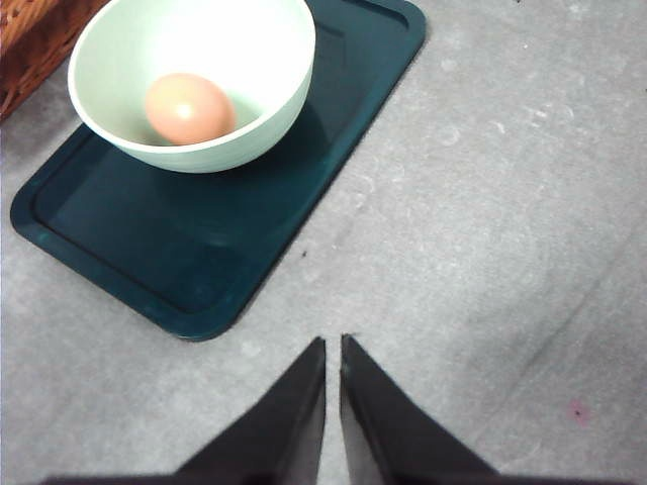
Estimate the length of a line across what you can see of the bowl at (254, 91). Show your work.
Actual size ≈ 12.1 cm
Edges: (68, 86), (308, 86)
Size in the image = 308 - 68 = 240 px
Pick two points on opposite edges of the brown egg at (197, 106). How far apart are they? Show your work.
Actual size ≈ 4.7 cm
Edges: (145, 115), (229, 101)
Size in the image = √((229 - 145)² + (115 - 101)²) = 85 px
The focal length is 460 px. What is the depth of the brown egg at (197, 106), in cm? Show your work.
Depth = focal length × actual size / size in the image = 460 × 4.7 / 85 = 25.4 cm
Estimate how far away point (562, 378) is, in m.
0.225
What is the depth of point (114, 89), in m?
0.261
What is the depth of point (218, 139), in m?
0.217
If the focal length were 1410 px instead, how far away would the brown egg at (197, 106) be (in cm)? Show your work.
Depth = focal length × actual size / size in the image = 1410 × 4.7 / 85 = 78.0 cm
